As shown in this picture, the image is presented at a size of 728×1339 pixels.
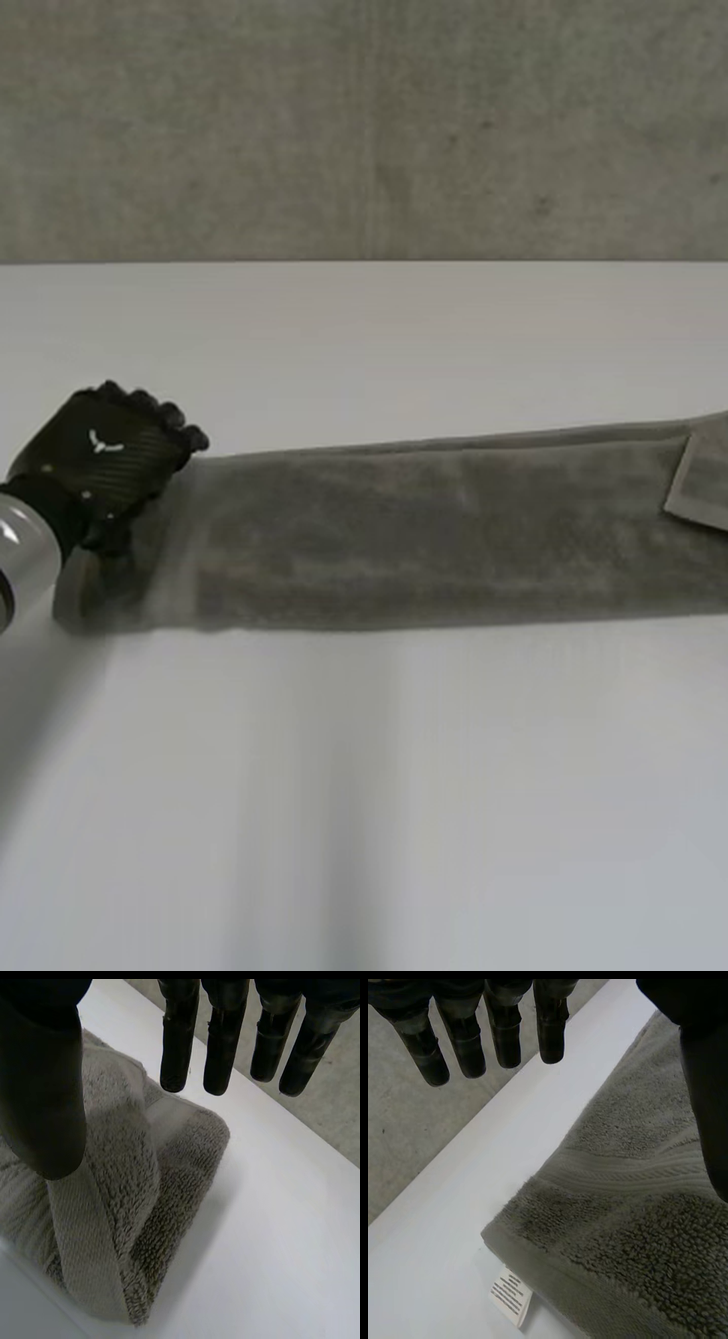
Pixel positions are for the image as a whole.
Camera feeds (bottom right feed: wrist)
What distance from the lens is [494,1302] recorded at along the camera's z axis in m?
0.20

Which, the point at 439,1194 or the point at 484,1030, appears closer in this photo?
the point at 439,1194

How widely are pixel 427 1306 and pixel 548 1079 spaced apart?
370 mm

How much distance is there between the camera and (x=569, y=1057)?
1.678 feet

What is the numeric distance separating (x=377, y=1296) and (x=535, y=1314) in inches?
9.27

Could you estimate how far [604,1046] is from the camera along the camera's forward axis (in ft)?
1.46

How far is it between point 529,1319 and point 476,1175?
0.799 ft

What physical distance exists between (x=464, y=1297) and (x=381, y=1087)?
46.0 cm

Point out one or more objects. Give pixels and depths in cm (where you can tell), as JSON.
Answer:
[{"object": "white label", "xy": [509, 1294], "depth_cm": 18.5}, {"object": "towel", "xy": [642, 1227]}]

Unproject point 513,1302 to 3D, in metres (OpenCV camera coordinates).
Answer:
(-0.021, 0.087, 0.178)

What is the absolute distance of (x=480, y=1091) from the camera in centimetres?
63.8

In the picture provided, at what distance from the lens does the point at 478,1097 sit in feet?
2.10

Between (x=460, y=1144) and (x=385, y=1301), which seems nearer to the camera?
(x=385, y=1301)

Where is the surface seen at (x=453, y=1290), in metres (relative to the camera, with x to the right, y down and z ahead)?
(-0.078, 0.108, 0.243)

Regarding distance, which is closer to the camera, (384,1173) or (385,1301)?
(385,1301)

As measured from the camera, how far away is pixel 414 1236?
1.213ft

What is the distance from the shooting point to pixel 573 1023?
68.6 centimetres

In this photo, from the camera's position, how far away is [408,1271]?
0.32 metres
